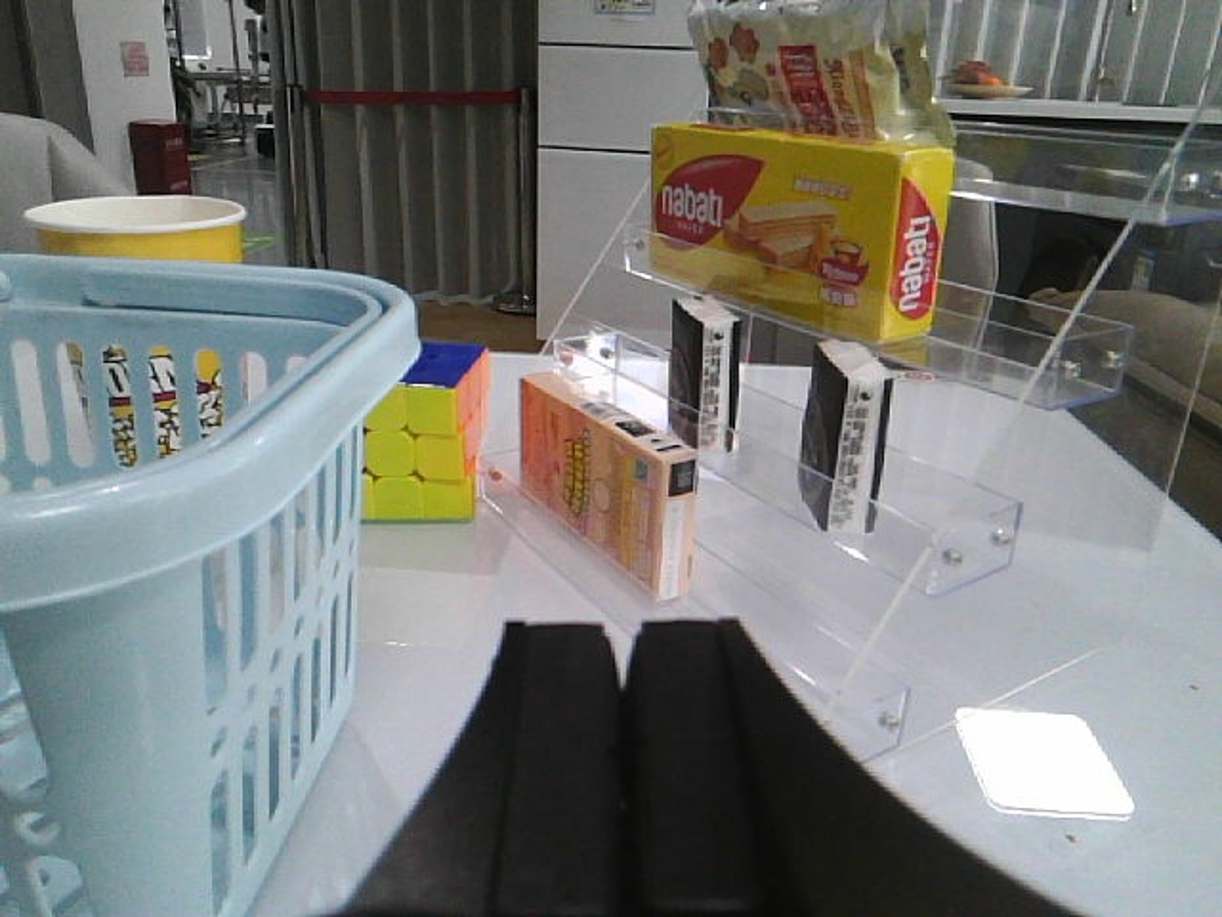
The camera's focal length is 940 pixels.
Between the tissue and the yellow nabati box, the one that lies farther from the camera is the yellow nabati box.
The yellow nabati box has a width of 9.1 cm.
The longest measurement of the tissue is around 8.3 cm.
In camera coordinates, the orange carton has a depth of 51.4 cm.
